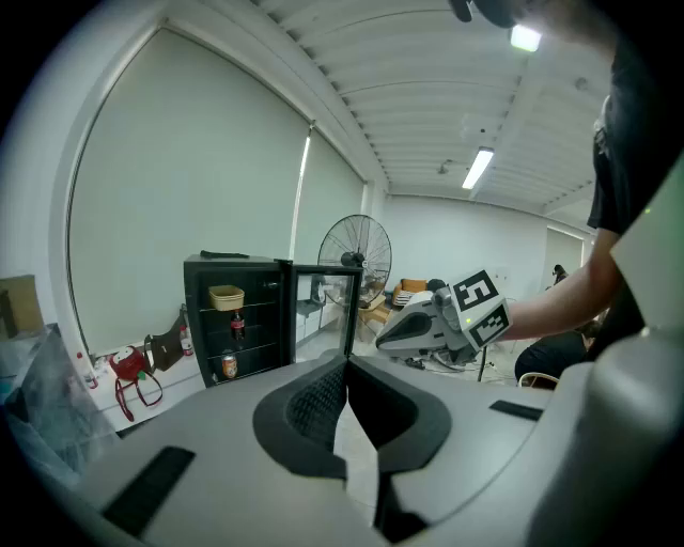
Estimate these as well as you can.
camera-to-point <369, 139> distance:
2.27 m.
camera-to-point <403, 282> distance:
3.61 m.
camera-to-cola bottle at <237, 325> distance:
0.65 m.
